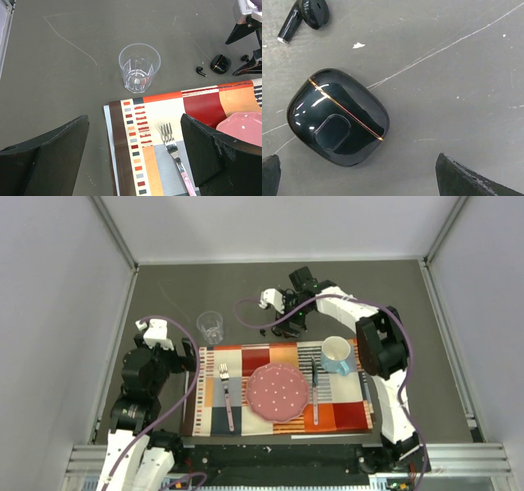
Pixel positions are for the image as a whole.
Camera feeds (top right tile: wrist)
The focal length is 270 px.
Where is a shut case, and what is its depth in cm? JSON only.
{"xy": [339, 127], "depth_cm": 14.2}
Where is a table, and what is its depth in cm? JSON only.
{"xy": [488, 64], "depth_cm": 16.6}
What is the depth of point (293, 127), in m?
0.14
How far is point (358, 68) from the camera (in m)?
0.16
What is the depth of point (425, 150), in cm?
17.5
